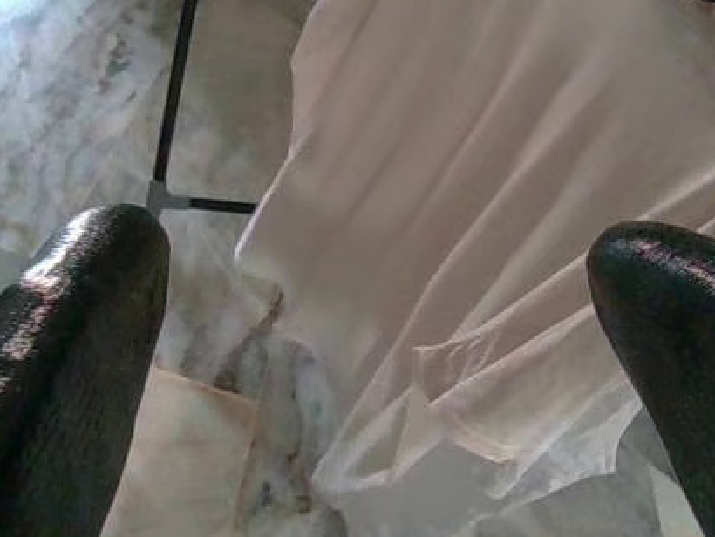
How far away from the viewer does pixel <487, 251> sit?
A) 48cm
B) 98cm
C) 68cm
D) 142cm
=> A)
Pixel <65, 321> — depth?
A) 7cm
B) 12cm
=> A)
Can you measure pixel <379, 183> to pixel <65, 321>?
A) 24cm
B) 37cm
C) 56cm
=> C)
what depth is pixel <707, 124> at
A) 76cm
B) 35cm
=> B)
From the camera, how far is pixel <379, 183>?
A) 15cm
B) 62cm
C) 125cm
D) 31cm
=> B)
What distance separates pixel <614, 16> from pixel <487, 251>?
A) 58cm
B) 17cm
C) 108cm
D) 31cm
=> B)
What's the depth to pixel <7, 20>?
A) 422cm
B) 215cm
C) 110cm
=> C)
